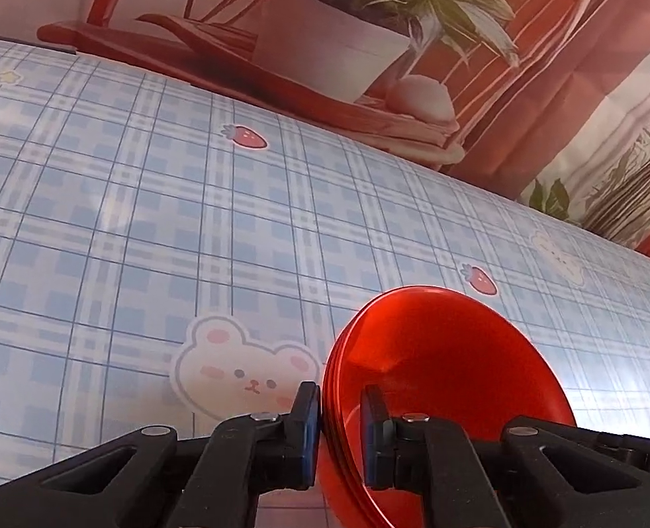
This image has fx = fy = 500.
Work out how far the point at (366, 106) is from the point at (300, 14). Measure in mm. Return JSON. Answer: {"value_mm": 120}
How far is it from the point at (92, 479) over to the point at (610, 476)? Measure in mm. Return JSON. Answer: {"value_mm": 92}
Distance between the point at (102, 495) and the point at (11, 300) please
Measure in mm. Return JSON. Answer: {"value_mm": 140}
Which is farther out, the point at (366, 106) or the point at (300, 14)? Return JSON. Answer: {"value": "point at (366, 106)"}
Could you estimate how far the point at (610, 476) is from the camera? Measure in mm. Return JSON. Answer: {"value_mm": 71}
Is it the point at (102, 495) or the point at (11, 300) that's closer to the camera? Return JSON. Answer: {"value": "point at (102, 495)"}
